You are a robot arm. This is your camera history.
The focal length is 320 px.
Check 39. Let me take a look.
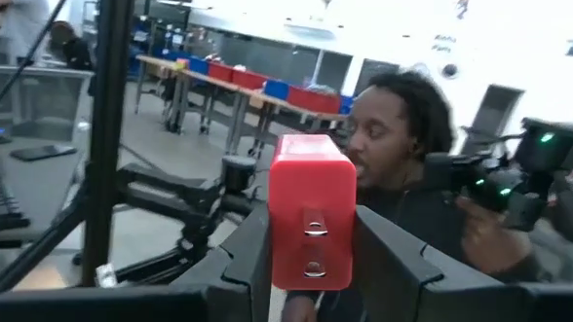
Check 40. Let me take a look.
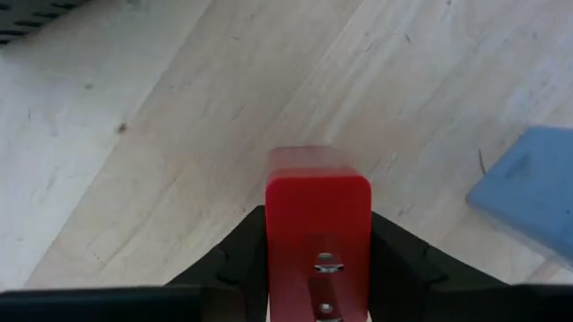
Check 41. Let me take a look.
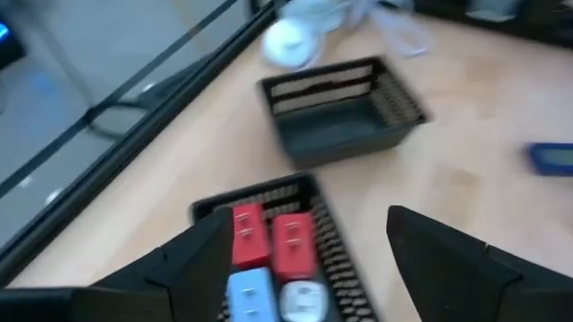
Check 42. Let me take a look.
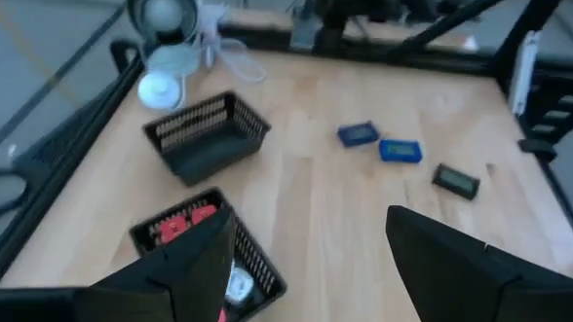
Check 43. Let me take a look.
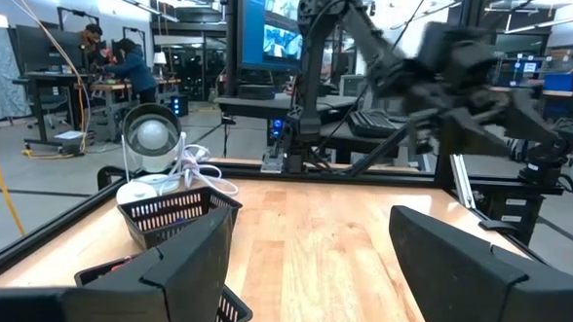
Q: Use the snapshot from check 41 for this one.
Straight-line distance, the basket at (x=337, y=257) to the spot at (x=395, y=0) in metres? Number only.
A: 0.43
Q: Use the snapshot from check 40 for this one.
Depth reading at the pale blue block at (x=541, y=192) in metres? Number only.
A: 0.11
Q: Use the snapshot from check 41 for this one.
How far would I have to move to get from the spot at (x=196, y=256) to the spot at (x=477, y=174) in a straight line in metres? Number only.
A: 0.35
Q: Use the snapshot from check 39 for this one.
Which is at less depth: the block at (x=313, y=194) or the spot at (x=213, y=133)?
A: block at (x=313, y=194)
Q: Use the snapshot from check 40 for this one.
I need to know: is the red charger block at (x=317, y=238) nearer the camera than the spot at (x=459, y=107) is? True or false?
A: True
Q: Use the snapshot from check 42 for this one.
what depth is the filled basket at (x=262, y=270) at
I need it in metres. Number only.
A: 0.34
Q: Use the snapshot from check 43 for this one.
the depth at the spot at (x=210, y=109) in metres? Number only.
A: 5.33
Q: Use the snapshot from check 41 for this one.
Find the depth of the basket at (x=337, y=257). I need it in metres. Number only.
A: 0.25
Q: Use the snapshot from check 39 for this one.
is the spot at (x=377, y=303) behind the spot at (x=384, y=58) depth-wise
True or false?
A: False
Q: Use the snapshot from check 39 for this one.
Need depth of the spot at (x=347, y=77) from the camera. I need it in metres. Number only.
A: 4.46
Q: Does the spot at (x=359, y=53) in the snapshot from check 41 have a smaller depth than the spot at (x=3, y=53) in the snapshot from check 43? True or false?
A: True
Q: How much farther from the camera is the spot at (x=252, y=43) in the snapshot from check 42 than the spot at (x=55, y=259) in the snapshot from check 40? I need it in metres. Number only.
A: 0.56
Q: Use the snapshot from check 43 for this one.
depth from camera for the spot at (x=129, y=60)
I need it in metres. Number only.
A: 3.75
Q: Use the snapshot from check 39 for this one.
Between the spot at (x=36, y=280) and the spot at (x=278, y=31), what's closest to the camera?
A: spot at (x=36, y=280)
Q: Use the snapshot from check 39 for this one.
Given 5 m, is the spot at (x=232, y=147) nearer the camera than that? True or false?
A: True
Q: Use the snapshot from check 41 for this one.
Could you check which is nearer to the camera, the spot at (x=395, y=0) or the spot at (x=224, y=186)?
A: spot at (x=224, y=186)
